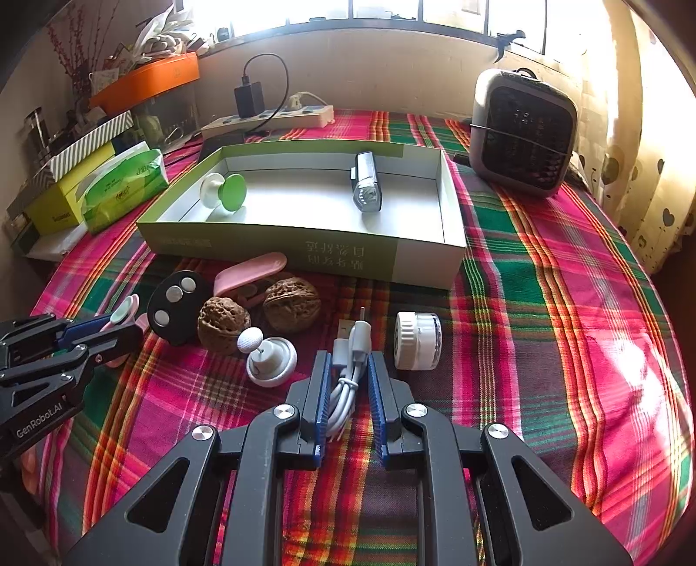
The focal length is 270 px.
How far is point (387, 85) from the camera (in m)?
0.43
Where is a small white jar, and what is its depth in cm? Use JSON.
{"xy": [418, 341], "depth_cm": 10.9}
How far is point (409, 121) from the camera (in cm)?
40.4
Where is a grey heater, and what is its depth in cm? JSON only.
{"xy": [524, 130], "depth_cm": 18.6}
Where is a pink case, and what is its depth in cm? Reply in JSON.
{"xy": [250, 272], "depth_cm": 13.9}
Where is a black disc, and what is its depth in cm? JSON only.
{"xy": [173, 301], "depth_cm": 12.8}
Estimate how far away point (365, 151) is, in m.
0.23
